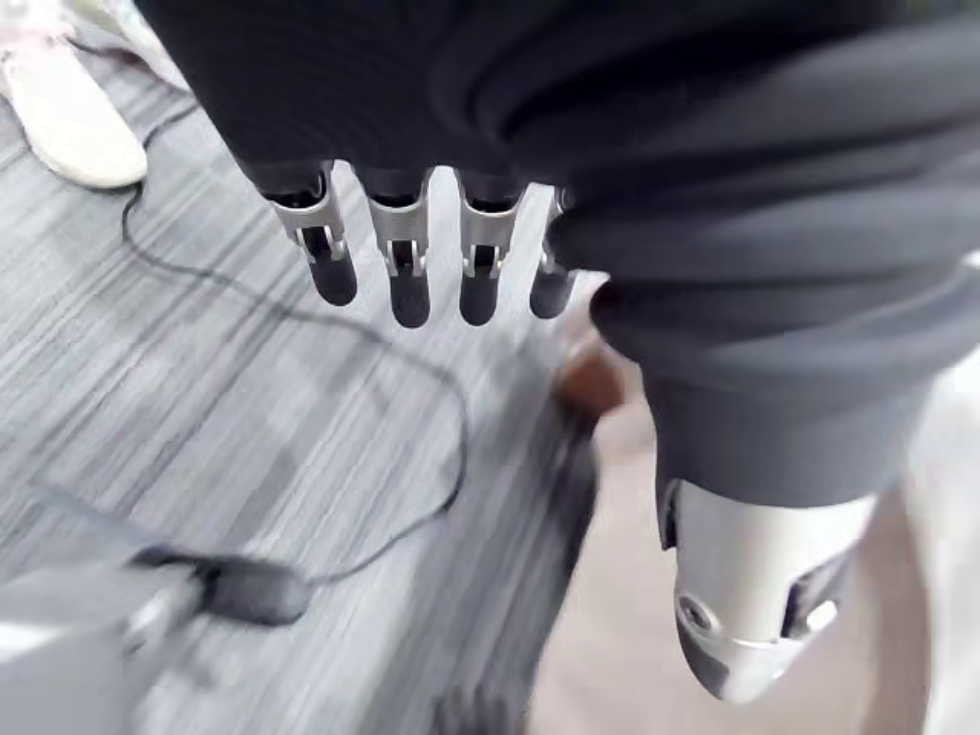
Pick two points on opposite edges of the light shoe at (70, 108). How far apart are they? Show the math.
Physical size ≈ 10.5 cm
Edge pixels: (26, 136), (102, 90)
Apparent size = sqrt((102 - 26)^2 + (136 - 90)^2) = 89 px
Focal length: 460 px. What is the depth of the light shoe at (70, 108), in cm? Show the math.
Depth = focal length * physical size / apparent size = 460 * 10.5 / 89 = 54.3 cm
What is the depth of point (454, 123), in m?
0.064
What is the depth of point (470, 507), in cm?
63.0
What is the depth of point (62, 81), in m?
0.561
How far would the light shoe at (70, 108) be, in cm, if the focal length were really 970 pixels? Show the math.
Depth = focal length * physical size / apparent size = 970 * 10.5 / 89 = 114.4 cm
